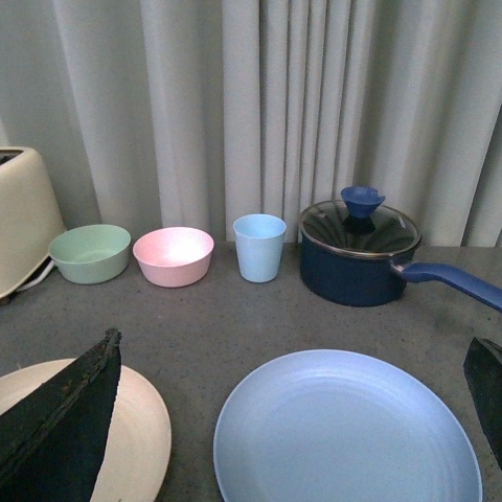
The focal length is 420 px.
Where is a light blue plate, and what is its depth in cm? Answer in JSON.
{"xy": [344, 433], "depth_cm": 39.3}
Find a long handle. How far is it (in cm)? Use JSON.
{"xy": [475, 292], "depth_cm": 45.4}
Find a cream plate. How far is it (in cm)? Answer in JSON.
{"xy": [135, 429], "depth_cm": 38.0}
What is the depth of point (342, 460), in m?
0.368
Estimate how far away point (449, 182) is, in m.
0.683
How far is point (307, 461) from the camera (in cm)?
36.7
